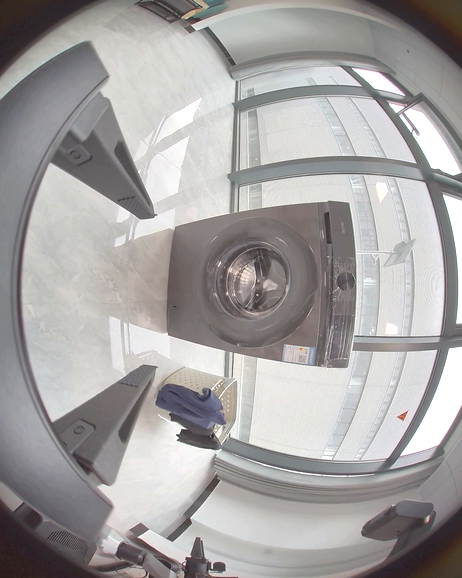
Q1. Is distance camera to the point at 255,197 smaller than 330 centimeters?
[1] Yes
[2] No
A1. [1]

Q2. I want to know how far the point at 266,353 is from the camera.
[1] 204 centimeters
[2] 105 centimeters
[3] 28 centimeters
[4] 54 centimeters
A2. [4]

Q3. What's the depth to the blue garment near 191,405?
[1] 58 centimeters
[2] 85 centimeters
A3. [1]

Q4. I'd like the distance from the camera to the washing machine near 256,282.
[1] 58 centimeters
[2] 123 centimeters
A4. [1]

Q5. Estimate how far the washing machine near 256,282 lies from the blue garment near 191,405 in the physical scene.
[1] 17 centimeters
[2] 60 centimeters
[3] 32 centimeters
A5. [2]

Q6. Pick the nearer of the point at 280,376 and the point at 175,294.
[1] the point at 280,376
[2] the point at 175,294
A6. [2]

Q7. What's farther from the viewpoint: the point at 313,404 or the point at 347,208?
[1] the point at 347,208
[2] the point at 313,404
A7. [2]

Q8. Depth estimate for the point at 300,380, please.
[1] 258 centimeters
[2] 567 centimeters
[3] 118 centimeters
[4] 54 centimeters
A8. [3]

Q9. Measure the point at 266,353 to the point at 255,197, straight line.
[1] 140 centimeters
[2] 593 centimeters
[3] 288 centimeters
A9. [1]

